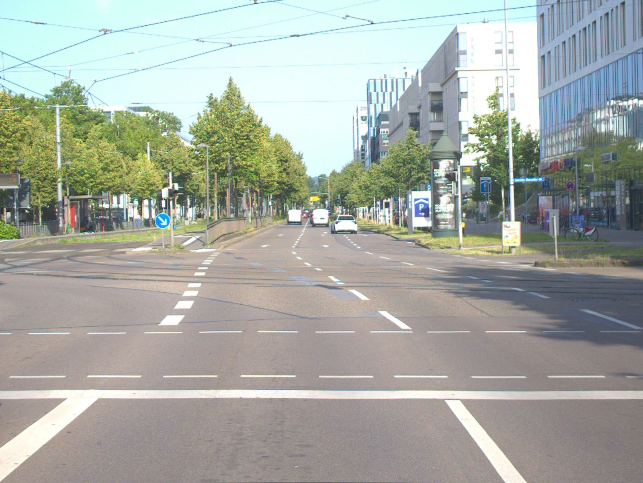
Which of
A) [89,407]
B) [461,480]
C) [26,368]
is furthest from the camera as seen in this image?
[26,368]

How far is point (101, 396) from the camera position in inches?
450

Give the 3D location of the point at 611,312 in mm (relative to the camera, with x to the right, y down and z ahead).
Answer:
(4216, 1022, 20094)

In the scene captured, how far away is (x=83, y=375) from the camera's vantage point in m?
13.0

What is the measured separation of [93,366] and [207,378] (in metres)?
1.63

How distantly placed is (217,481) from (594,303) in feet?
49.0

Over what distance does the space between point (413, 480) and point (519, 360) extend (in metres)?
6.36

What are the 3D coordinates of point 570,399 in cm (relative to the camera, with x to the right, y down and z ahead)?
(206, 129, 1144)

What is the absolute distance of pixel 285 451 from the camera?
895cm

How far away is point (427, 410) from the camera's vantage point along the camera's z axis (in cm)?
1082

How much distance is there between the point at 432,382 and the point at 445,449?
353 centimetres

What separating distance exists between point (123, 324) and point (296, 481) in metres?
10.9

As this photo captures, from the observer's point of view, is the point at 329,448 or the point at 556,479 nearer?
the point at 556,479

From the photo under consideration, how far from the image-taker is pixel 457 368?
13.6m

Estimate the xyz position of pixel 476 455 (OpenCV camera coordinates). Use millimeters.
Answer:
(995, 1360, 8849)

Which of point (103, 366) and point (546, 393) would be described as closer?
point (546, 393)

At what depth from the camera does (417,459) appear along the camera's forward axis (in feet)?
28.4

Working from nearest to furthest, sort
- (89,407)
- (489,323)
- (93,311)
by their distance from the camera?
(89,407) < (489,323) < (93,311)

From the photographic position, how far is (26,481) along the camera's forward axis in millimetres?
7924

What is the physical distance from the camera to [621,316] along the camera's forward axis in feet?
63.9

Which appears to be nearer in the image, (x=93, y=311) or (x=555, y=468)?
(x=555, y=468)

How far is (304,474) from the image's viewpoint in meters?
8.09

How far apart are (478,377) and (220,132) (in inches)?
2406
